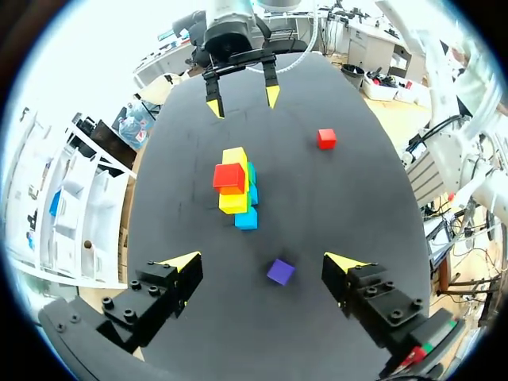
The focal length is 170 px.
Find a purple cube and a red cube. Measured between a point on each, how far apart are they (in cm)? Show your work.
Purple cube: at (281, 271), depth ≈ 21.9 cm
Red cube: at (230, 175), depth ≈ 18.9 cm
Gap across the image ≈ 14.7 cm
Depth gap = 21.9 - 18.9 = 3.0 cm
Distance = √(gap across the image² + depth gap²) = √(14.7² + 3.0²) = 15.0 cm
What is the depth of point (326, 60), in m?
0.472
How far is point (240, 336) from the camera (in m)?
0.208
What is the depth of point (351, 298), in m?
0.062
